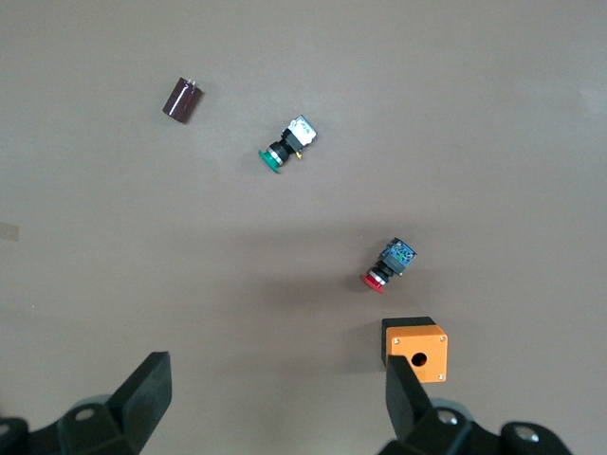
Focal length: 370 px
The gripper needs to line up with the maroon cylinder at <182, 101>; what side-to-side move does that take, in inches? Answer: left by 5.8 inches
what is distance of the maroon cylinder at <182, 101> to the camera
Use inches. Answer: 18.7 inches
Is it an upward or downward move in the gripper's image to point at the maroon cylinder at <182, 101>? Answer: up
